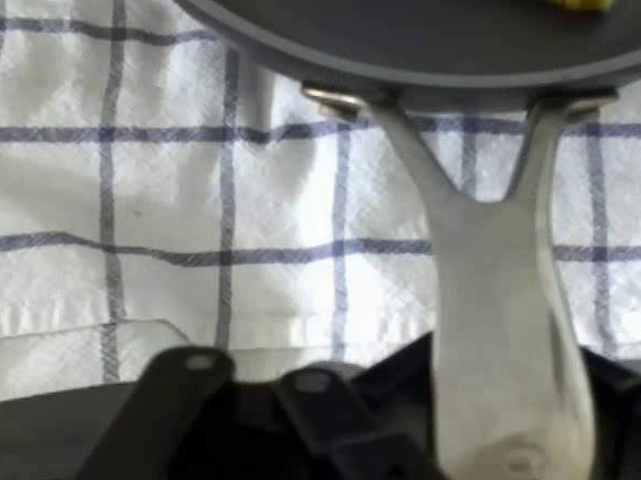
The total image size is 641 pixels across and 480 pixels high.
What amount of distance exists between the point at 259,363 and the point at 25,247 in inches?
2.95

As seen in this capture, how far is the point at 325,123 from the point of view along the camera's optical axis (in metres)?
0.253

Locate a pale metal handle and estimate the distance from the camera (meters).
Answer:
[493,319], 0.137 meters

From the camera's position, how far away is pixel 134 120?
257 millimetres

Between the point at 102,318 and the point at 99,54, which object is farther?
the point at 99,54

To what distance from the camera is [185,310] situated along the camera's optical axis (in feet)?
0.780

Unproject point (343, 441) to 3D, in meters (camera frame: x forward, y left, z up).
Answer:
(0.102, -0.003, -0.026)

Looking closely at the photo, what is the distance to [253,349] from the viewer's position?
24.0 centimetres

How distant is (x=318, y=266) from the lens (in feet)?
0.796

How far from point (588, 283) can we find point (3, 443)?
0.180m

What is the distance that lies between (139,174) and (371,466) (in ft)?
0.580

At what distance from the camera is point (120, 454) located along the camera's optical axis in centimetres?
10.0

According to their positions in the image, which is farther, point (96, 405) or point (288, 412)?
point (96, 405)

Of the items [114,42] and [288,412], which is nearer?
[288,412]

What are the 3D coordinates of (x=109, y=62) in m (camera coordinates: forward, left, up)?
(0.262, 0.068, 0.057)

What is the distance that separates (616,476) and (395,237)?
119mm

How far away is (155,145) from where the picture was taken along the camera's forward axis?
0.255 m

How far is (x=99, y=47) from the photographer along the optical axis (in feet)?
0.864
